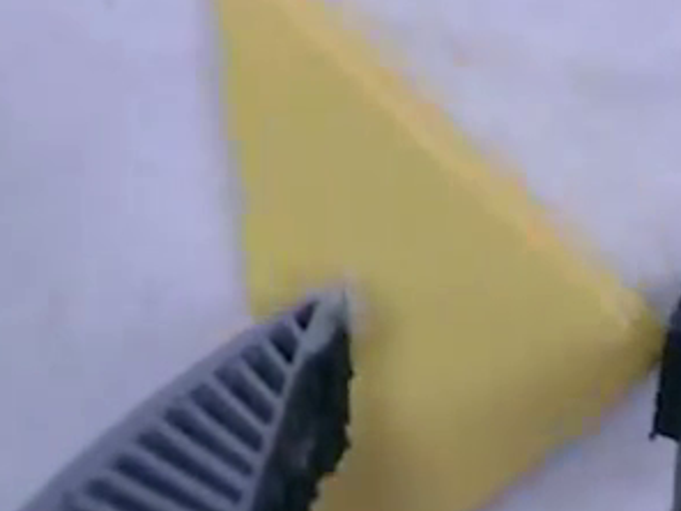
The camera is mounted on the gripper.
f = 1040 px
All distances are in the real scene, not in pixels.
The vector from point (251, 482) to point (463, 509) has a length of 4.3 centimeters.
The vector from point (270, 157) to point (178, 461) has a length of 3.7 centimeters.
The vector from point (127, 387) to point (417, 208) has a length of 5.4 centimeters.
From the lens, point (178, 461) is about 9.8 centimeters away.
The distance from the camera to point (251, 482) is 9.7 centimeters.
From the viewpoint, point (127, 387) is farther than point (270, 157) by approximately 2.8 centimeters.
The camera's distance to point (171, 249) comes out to 13.6 centimeters.
